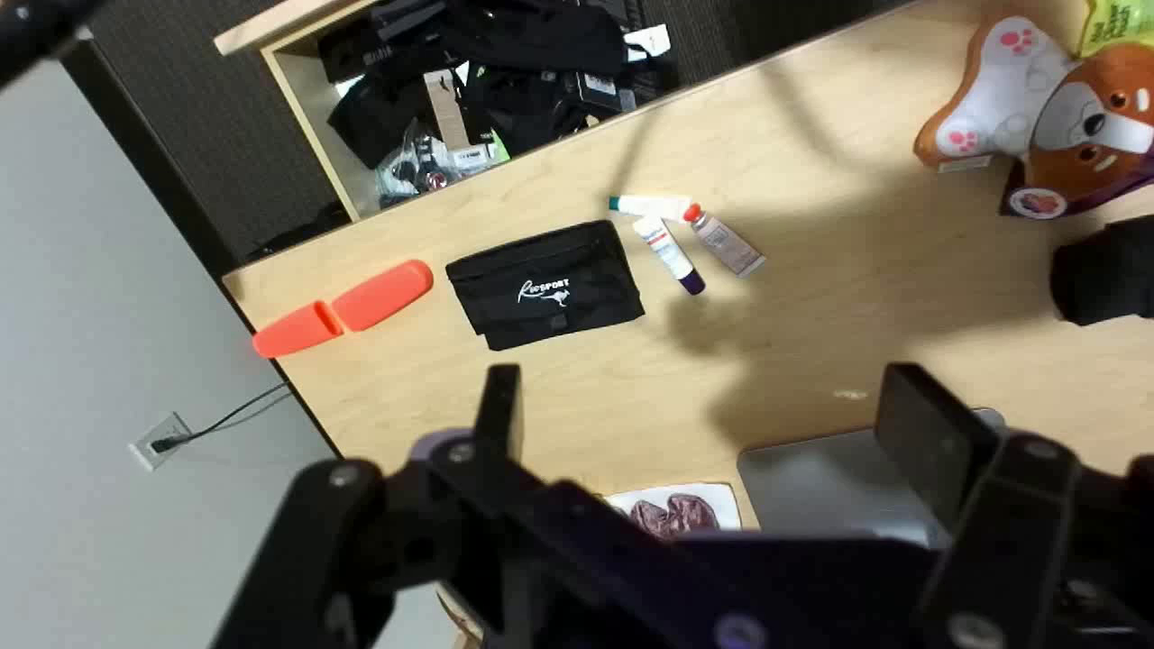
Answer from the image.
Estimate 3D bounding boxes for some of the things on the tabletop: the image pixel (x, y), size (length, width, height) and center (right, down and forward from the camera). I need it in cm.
small tube: [653, 230], [8.2, 2.1, 1.5], [8.4, -6.3, 58.3] cm

